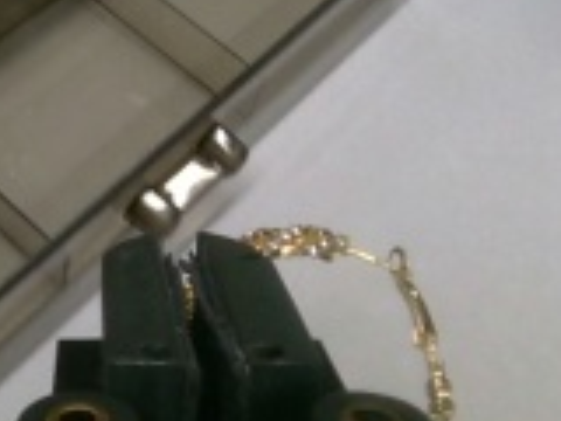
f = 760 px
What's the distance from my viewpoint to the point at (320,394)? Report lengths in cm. 7.9 cm.
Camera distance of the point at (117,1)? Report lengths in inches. 8.7 in.
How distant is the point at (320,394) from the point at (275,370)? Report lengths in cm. 0.5 cm.
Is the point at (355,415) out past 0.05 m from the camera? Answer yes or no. Yes.
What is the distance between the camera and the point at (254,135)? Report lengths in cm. 21.4 cm.
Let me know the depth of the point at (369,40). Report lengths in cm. 24.3 cm.
